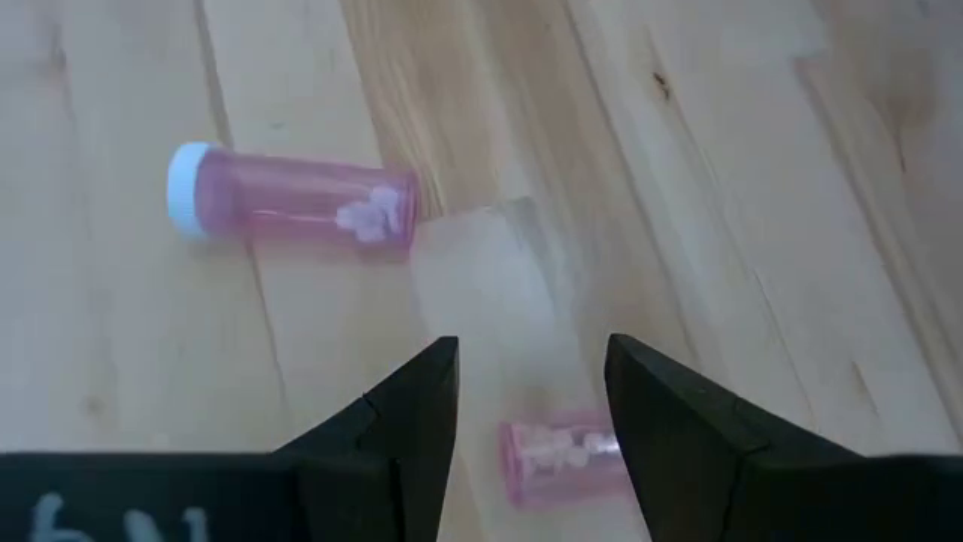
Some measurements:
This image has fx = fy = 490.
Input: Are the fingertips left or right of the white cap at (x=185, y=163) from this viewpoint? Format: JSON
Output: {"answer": "right"}
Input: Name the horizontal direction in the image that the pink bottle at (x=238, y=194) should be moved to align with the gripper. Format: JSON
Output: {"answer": "right"}
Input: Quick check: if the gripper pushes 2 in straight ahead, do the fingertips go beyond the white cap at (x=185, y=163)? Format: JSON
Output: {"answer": true}
